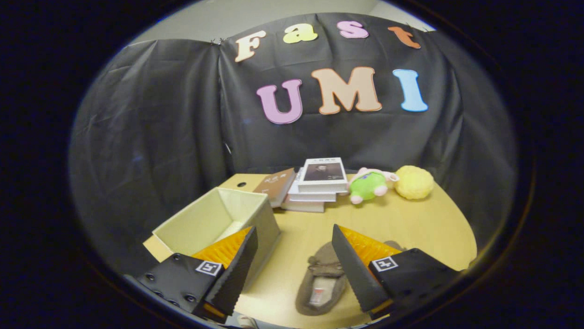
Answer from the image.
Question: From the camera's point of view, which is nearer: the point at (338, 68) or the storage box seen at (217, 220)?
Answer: The storage box seen at (217, 220).

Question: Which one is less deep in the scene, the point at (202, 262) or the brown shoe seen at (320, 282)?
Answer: The point at (202, 262).

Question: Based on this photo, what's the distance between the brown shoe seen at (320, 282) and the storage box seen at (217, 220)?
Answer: 361 mm.

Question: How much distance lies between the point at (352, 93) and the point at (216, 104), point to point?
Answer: 929 mm.

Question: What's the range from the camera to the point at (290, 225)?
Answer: 432 mm.

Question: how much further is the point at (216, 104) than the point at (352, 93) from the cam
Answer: 249 mm.

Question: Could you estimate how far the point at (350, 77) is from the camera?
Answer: 677 mm.

